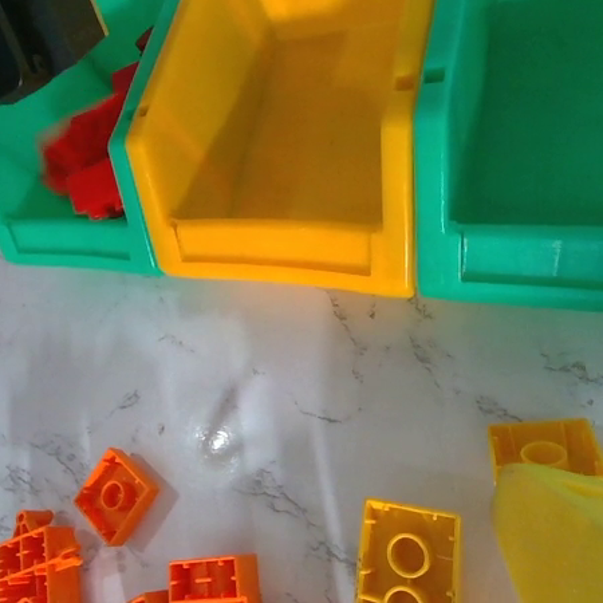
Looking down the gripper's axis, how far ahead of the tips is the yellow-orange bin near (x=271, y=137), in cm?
Roughly 23.3 cm ahead of the tips.

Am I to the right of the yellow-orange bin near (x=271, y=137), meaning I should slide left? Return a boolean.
false

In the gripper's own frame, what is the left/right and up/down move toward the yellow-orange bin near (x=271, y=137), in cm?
You'd move 2.0 cm to the right and 2.4 cm up.

